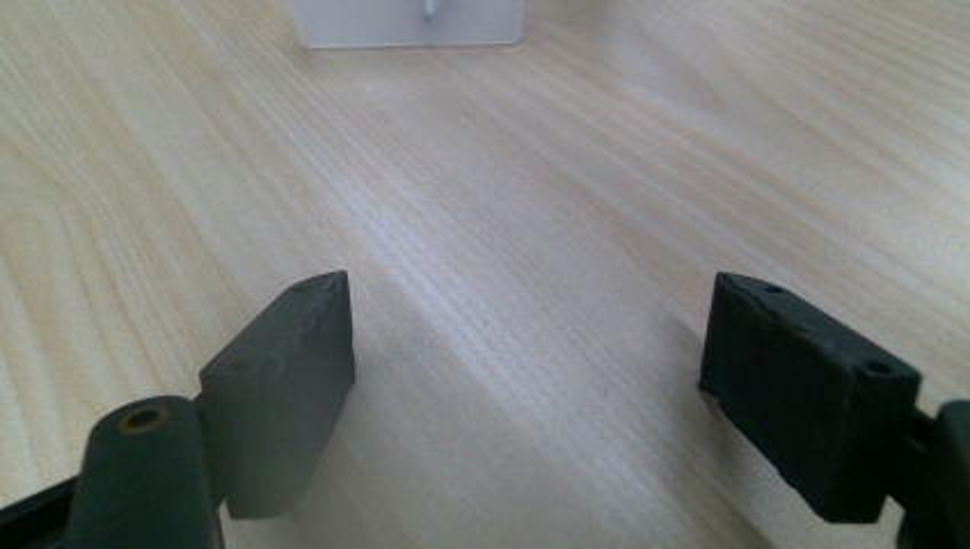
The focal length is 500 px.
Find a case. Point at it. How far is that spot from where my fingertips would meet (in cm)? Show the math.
Where the fingertips would meet: at (523, 303), depth ≈ 11.2 cm
Case: at (408, 24), depth ≈ 15.1 cm
Forward = object depth − fingertip depth = 15.1 − 11.2 = 3.9 cm
Right of the fingertips ≈ -3.2 cm
Down from the fingertips ≈ -8.3 cm
Distance = √(forward² + right² + down²) = √(3.9² + (-3.2)² + (-8.3)²) = 9.7 cm
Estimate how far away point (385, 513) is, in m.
0.092
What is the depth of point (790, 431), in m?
0.070
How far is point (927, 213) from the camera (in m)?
0.125
